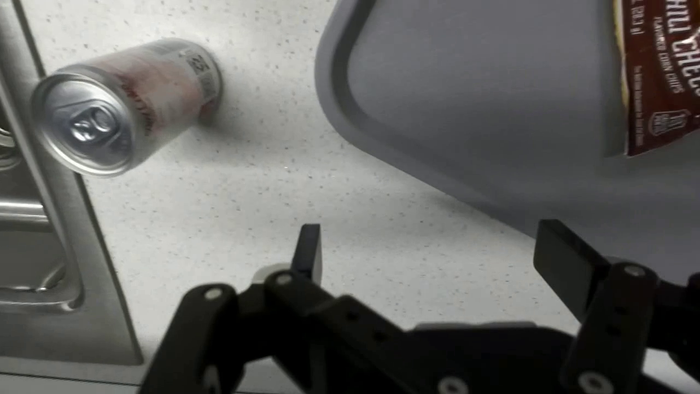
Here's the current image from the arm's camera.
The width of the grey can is 0.058 m.
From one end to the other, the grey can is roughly 0.111 m.
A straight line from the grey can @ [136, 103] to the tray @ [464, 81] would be 0.197 m long.
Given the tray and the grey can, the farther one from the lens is the tray.
